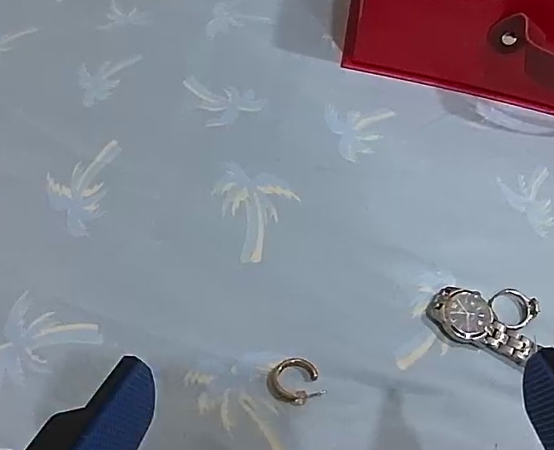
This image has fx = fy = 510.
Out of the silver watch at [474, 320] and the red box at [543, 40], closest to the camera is the silver watch.
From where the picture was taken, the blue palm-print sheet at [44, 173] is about 25 centimetres away.
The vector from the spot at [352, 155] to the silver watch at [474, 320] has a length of 11 centimetres.
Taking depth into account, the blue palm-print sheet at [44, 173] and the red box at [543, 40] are 30 centimetres apart.
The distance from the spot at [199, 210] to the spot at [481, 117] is 19 centimetres.
